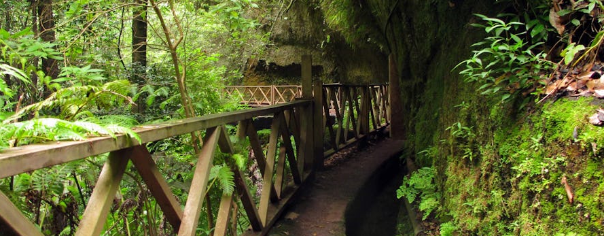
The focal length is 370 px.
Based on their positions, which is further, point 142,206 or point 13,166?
point 142,206

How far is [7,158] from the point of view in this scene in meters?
1.00

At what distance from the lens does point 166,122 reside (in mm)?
2099

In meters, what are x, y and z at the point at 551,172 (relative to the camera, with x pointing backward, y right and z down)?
(-1.88, 1.22, 0.27)

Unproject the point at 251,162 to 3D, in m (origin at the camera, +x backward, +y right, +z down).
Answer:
(-4.24, -0.58, 0.51)

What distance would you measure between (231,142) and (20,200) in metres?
1.39

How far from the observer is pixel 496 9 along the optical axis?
293cm

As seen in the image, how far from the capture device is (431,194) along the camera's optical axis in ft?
12.3

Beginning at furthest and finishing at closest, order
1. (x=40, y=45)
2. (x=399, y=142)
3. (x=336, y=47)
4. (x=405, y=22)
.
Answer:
1. (x=336, y=47)
2. (x=399, y=142)
3. (x=405, y=22)
4. (x=40, y=45)

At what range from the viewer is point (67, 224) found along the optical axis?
6.94 feet

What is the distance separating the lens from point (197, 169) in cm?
220

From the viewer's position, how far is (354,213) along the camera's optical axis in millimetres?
4584

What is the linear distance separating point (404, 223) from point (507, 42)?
8.48 ft

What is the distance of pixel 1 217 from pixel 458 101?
3233 mm

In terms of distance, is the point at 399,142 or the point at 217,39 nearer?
the point at 399,142

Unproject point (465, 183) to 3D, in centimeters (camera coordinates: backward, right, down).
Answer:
(-279, 119, 48)

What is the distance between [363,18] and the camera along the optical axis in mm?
6634

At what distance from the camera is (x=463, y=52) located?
10.9 ft

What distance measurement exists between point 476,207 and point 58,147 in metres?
2.38

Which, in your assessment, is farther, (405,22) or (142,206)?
(405,22)

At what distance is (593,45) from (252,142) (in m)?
2.39

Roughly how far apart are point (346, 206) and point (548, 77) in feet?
8.61

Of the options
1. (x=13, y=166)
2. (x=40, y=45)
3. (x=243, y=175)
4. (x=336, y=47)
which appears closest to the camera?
(x=13, y=166)
